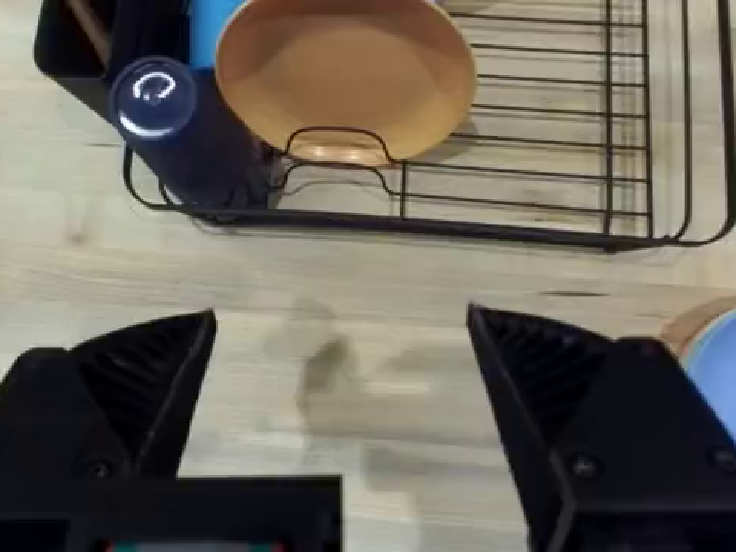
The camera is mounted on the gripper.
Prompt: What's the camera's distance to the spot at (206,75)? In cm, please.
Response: 41.0 cm

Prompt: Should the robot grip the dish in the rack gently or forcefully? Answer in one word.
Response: Gently

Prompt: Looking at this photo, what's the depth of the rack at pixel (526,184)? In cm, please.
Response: 46.3 cm

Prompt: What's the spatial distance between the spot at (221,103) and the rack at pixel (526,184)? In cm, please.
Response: 25.3 cm

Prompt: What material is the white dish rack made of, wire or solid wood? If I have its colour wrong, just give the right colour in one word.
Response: Black

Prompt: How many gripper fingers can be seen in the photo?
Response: There are two gripper fingers in view.

